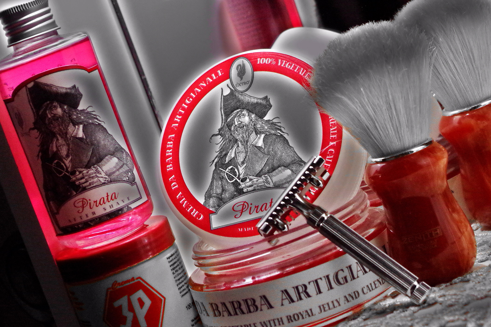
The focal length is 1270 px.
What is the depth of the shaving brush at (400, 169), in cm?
52.5
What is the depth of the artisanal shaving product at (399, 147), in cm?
52.5
